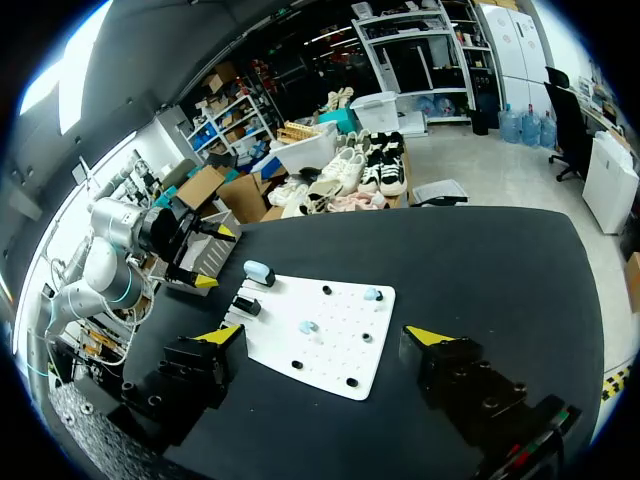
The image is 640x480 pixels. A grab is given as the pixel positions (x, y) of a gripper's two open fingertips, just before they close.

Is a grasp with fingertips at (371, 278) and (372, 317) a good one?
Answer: Yes

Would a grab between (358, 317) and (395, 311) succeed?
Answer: No

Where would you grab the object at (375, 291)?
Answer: [[373, 285], [375, 307]]

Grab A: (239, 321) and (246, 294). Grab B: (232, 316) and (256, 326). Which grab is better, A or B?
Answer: A

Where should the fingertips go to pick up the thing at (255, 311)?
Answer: [[245, 320], [251, 297]]

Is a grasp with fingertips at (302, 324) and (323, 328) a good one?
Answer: Yes

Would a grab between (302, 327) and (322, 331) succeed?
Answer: Yes

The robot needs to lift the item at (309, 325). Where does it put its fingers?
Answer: [[306, 346], [317, 315]]

